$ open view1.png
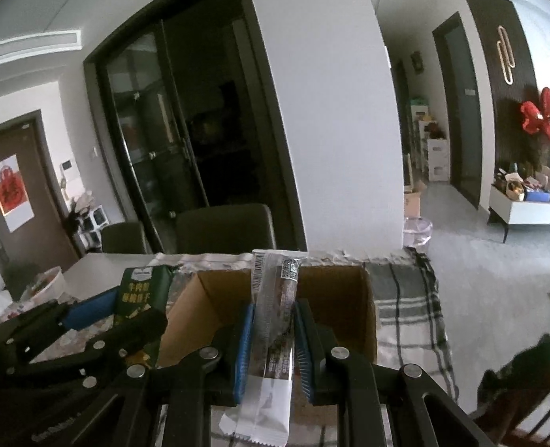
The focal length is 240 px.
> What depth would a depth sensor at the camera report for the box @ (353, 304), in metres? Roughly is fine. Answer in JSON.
{"result_m": 0.3}
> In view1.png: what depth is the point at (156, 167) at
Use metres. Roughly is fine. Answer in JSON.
{"result_m": 1.7}
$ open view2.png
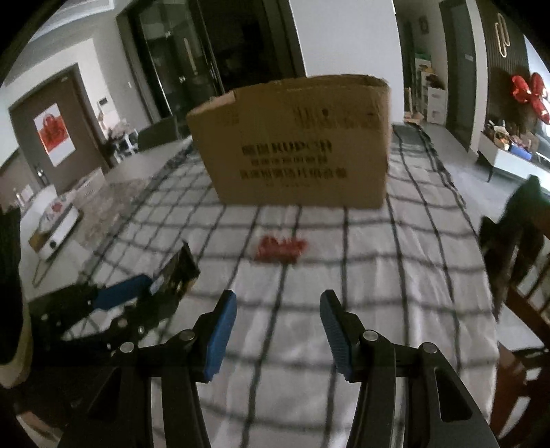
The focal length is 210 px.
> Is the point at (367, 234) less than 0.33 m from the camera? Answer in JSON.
{"result": true}
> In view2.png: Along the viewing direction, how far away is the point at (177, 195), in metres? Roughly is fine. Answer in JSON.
{"result_m": 0.4}
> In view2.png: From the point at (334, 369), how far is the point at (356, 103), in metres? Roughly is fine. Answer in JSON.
{"result_m": 0.2}
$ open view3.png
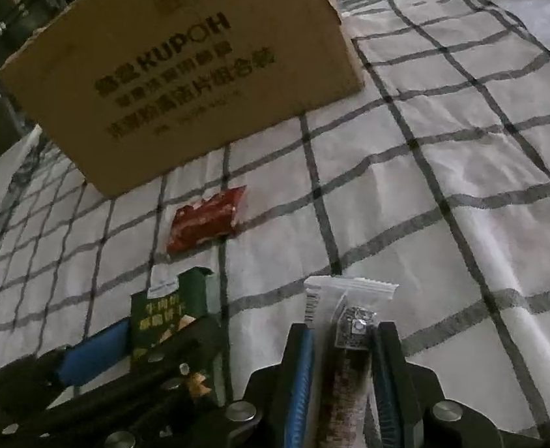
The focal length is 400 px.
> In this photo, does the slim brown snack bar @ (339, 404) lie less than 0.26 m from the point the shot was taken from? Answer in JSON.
{"result": true}
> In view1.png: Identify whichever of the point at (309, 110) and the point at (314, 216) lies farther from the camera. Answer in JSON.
{"result": "point at (314, 216)"}
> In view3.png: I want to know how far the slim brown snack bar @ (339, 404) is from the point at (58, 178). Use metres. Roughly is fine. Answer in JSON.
{"result_m": 0.5}
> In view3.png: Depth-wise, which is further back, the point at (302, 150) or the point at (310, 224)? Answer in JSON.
{"result": "point at (302, 150)"}
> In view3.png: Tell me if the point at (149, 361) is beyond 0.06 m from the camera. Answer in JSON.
{"result": true}
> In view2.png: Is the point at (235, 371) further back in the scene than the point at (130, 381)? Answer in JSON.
{"result": true}
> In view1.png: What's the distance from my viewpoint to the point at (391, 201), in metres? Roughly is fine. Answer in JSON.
{"result_m": 1.2}
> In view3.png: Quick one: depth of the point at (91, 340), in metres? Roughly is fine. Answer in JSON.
{"result_m": 0.2}
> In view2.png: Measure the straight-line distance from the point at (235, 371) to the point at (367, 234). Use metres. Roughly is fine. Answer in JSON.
{"result_m": 0.2}
